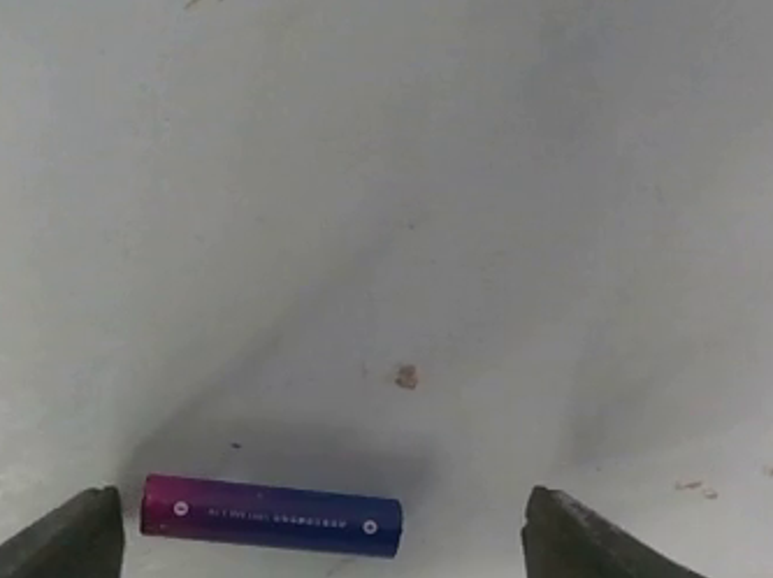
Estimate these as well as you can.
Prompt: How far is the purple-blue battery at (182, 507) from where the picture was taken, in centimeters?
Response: 14.8 centimeters

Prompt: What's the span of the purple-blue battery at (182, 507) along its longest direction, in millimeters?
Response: 43 millimeters

